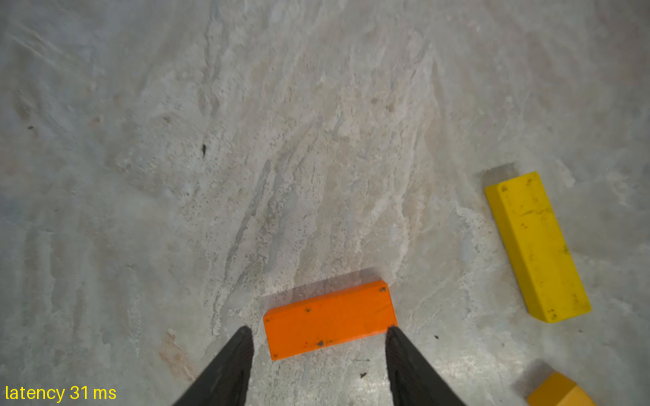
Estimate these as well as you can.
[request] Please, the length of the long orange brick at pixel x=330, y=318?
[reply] 88 mm
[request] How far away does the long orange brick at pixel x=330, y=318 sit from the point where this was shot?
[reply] 156 mm
